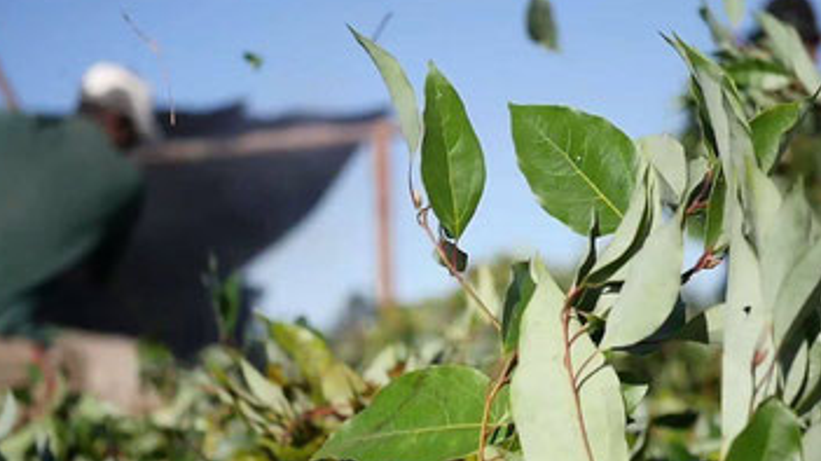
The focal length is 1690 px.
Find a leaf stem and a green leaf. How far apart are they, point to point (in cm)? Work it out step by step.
Leaf stem: pixel (454, 270), depth ≈ 74.5 cm
Green leaf: pixel (560, 410), depth ≈ 69.0 cm
Offset in the image plane ≈ 7.2 cm
Depth offset = 74.5 - 69.0 = 5.5 cm
Total distance = √(offset in the image plane² + depth offset²) = √(7.2² + 5.5²) = 9.1 cm
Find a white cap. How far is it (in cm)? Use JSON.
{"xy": [120, 94], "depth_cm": 406.4}
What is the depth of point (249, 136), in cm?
528.2
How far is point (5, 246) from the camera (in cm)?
366.1
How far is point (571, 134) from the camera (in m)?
0.749
